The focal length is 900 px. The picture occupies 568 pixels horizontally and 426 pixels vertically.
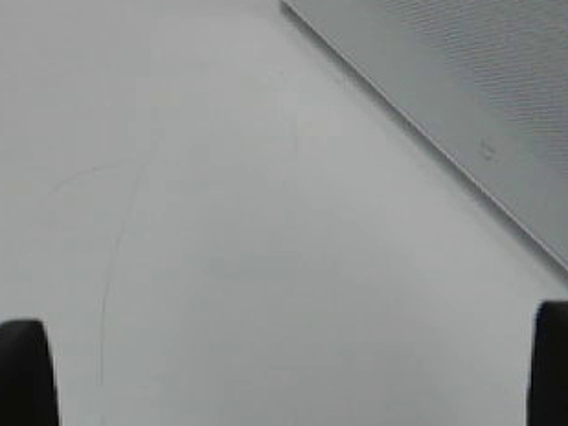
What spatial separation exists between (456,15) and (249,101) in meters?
0.142

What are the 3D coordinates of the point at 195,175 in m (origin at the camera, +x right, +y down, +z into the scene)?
(-0.047, -0.020, 0.485)

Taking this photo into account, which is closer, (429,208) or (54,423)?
(54,423)

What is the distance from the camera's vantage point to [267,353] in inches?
16.46

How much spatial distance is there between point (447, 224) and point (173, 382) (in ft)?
0.527

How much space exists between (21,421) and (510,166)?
0.367 meters

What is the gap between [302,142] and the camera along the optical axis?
50.0cm

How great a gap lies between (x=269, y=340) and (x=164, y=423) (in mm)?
60

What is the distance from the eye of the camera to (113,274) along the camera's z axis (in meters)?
0.444

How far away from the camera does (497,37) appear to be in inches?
16.05

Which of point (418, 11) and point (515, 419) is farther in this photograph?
point (418, 11)

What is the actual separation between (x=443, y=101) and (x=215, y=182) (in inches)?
4.99

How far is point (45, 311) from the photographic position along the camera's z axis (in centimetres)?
43.0

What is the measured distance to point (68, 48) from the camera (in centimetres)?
54.5

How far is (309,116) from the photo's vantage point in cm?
51.3

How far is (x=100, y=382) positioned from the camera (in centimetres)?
40.7

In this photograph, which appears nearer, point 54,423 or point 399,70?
point 54,423

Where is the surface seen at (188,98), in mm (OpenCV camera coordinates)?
(-55, -66, 521)

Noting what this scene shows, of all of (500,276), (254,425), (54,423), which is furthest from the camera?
(500,276)

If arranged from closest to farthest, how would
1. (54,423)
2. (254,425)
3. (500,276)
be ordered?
(54,423)
(254,425)
(500,276)

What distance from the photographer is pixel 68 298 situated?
435 mm

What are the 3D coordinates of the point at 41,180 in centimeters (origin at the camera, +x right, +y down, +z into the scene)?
(-12.8, -1.7, 48.0)

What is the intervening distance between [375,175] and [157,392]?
0.543 ft
